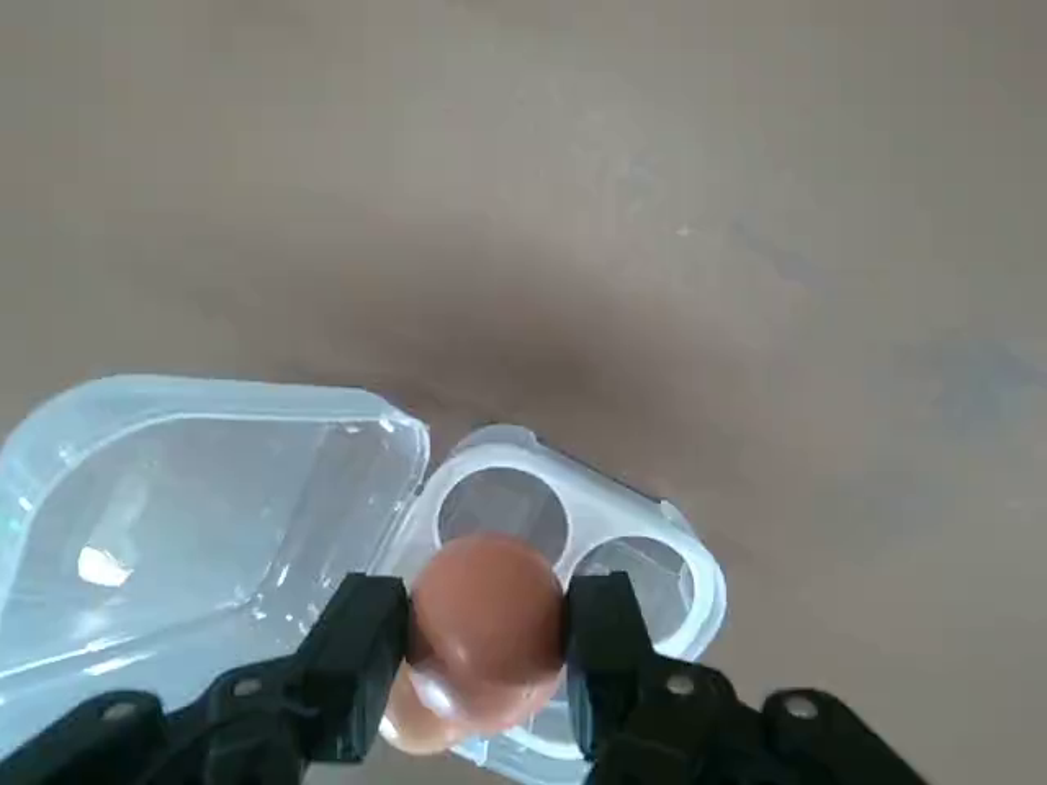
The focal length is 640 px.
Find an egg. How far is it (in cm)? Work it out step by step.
Location: (485, 646)
Edges: (485, 533), (485, 733)
Size in pixels = 733 - 533 = 200 px
True size ≈ 4.1 cm
Depth = focal length × true size / size in pixels = 640 × 4.1 / 200 = 13.1 cm
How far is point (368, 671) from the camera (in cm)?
10.6
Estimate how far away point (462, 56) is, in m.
0.19
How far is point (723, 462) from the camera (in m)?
0.22
